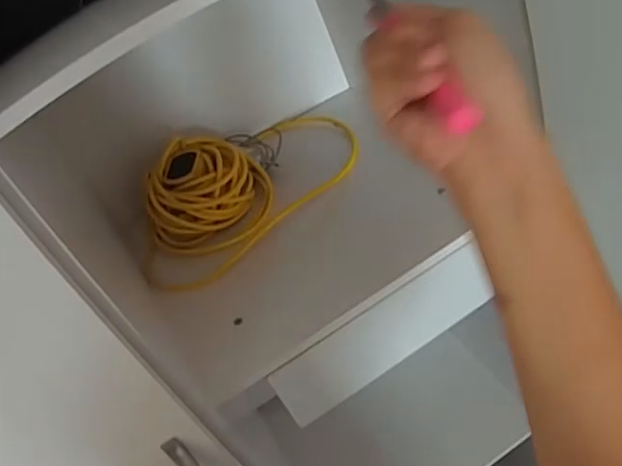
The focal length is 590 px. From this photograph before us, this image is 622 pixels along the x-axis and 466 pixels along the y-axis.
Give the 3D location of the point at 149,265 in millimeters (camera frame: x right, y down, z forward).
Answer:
(-194, 35, 693)

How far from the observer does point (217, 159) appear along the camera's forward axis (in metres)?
0.672

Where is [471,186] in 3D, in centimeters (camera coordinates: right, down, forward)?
(6.9, -2.2, 24.9)

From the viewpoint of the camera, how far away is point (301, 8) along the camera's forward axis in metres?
0.800

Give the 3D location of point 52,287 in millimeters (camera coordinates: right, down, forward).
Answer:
(-151, 28, 323)

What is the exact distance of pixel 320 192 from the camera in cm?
68.5

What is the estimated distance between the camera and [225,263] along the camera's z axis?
646 millimetres

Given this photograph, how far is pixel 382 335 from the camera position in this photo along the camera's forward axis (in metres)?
0.573

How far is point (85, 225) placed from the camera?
0.712 metres

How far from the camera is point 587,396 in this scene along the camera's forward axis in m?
0.228

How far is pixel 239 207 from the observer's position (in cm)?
67.0

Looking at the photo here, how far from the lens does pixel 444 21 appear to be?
259mm
